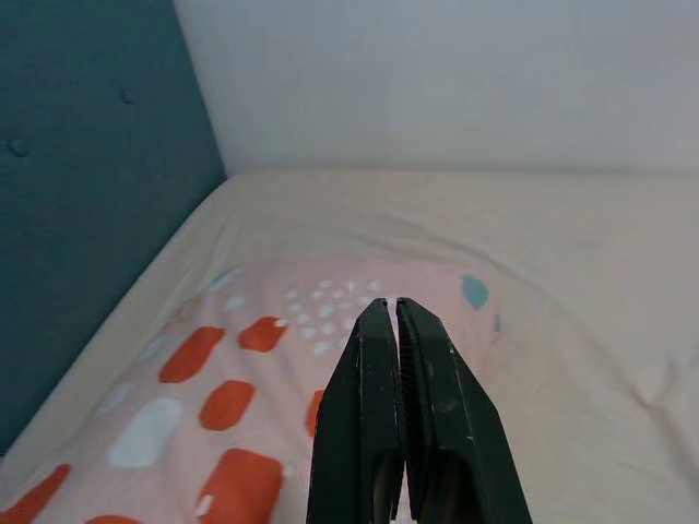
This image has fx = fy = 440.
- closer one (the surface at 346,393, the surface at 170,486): The surface at 346,393
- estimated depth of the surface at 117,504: 28.0 centimeters
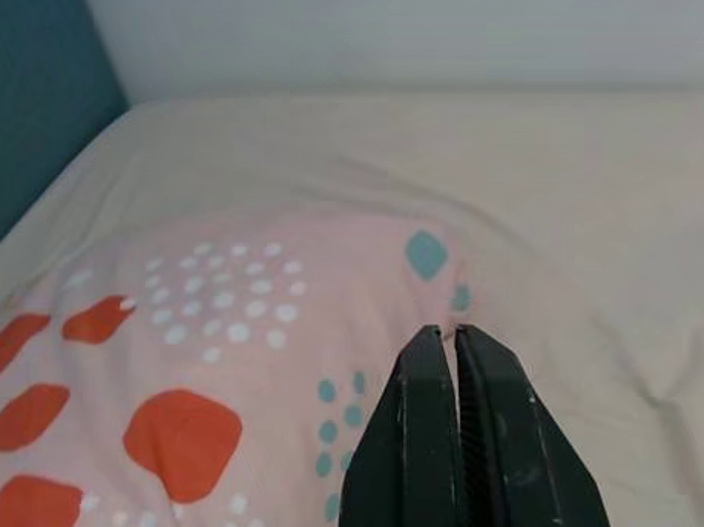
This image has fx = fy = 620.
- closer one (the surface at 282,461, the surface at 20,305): The surface at 282,461
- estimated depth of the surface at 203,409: 33.5 centimeters
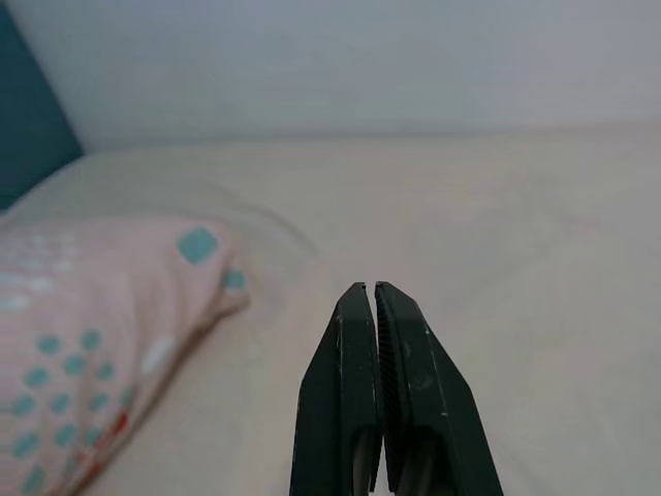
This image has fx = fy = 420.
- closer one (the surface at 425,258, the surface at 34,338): The surface at 34,338
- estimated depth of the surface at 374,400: 6.9 centimeters
